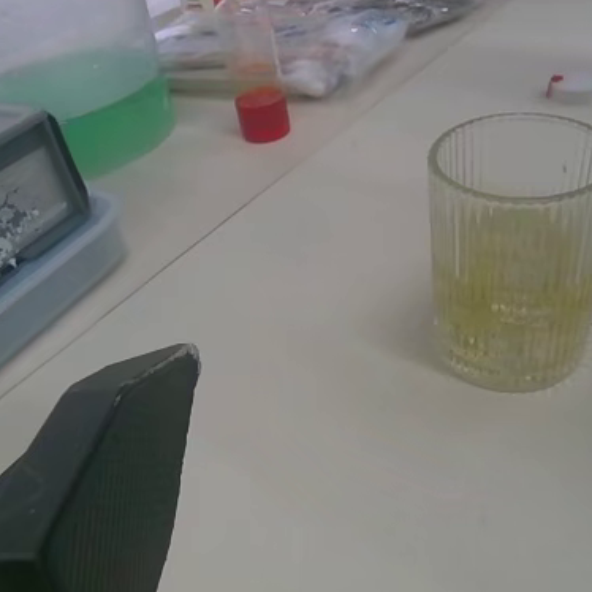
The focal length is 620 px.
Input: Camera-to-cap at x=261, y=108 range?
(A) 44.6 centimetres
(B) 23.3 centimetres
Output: (A) 44.6 centimetres
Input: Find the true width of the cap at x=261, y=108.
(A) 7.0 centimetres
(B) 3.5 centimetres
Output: (B) 3.5 centimetres
